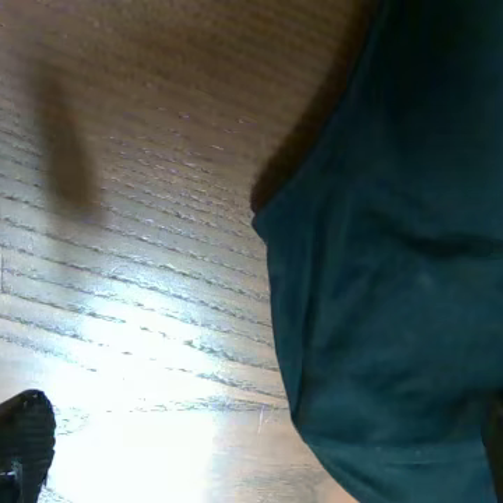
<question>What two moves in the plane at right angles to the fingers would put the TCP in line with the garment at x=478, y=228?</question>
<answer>8.0 cm to the right, 0.8 cm up</answer>
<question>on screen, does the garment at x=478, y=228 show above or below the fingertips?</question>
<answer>above</answer>
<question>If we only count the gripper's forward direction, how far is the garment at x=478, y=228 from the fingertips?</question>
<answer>8.1 cm</answer>
